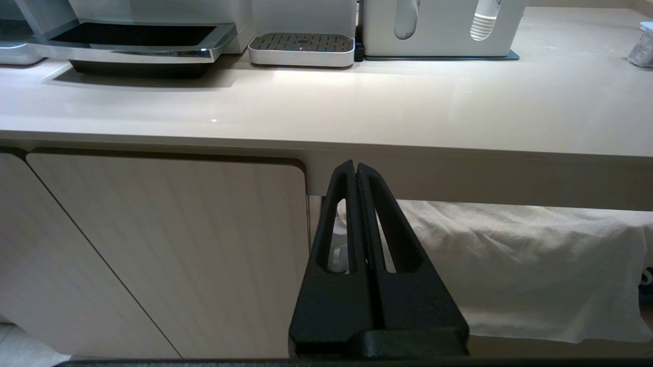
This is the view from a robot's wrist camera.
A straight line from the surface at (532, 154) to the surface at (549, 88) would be 20.5 cm long.
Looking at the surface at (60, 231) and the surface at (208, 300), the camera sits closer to the surface at (60, 231).
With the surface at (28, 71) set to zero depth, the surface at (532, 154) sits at -16.3 cm.
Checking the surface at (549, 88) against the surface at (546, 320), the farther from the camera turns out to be the surface at (546, 320).
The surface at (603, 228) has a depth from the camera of 69.2 cm.
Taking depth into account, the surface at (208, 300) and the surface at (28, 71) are 54.5 cm apart.
